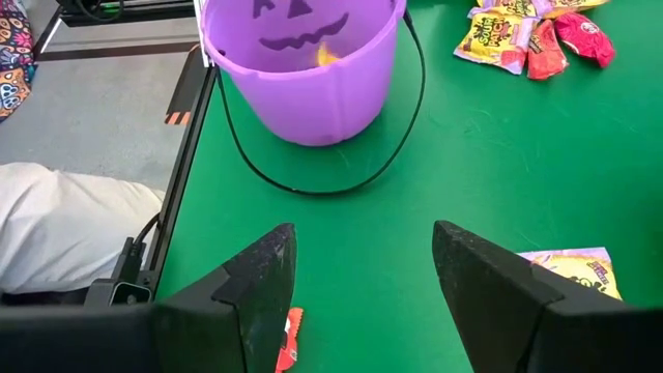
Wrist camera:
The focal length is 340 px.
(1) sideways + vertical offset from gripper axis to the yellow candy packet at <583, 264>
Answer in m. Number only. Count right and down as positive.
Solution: [0.202, 0.104]
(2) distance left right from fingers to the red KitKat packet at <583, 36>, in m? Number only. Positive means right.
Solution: 0.270
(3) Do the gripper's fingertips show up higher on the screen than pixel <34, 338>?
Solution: Yes
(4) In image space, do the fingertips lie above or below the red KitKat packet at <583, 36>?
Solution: Below
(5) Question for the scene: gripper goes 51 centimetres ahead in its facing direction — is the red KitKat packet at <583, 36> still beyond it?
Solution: No
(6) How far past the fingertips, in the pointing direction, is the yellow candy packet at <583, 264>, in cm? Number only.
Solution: 14.1
